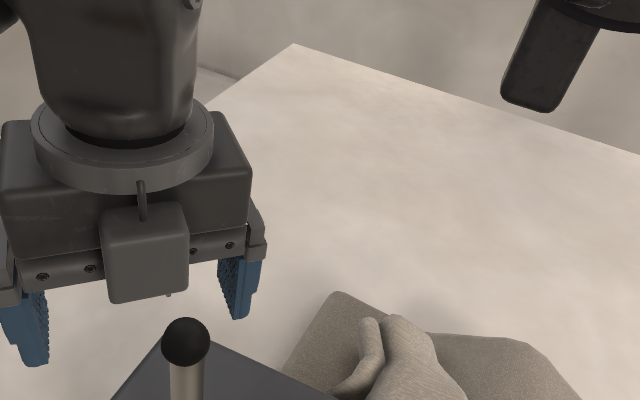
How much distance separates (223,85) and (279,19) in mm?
557

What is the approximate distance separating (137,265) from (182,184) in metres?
0.036

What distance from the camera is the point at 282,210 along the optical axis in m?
1.079

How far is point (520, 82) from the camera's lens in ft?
5.603

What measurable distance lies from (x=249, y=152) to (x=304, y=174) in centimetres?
15.8

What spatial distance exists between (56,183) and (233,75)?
10.212 ft

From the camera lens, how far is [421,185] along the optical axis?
125.9cm

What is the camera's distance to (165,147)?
18.5cm

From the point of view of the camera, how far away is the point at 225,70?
10.317ft

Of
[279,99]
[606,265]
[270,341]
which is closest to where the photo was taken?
[270,341]

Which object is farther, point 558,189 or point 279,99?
point 279,99

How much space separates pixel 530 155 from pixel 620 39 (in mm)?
1245

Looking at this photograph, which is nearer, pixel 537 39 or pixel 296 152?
pixel 296 152

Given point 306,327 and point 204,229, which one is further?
point 306,327

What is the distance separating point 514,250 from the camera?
111.6 centimetres

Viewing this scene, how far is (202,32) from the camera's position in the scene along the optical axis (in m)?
3.054

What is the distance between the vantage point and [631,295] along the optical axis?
1065 millimetres

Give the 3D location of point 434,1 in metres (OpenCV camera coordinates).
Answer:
(0.592, -1.025, 2.466)

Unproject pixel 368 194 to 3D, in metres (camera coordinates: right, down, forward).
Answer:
(0.120, -0.014, 1.185)

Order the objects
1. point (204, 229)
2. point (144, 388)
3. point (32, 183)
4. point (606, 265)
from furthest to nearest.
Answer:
point (606, 265), point (144, 388), point (204, 229), point (32, 183)

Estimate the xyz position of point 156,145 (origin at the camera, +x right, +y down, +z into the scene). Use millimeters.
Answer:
(-63, -21, 185)

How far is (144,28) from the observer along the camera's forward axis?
15.0 cm

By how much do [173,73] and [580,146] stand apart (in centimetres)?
173.1
